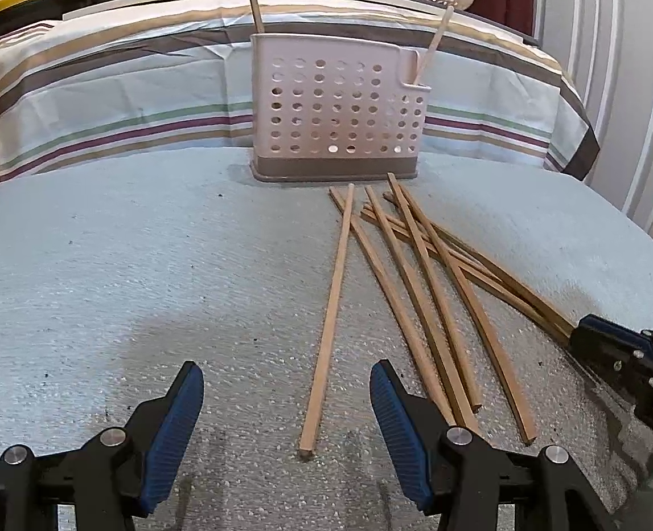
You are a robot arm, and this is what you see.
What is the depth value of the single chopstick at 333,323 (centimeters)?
Approximately 18.8 centimeters.
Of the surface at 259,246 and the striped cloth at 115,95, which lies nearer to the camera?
The surface at 259,246.
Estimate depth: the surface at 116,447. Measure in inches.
Approximately 2.4 inches.
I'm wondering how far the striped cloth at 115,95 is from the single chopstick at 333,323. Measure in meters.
Approximately 0.498 meters.
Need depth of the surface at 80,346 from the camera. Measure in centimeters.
Approximately 15.2 centimeters.
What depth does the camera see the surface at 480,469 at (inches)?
Approximately 2.5 inches.
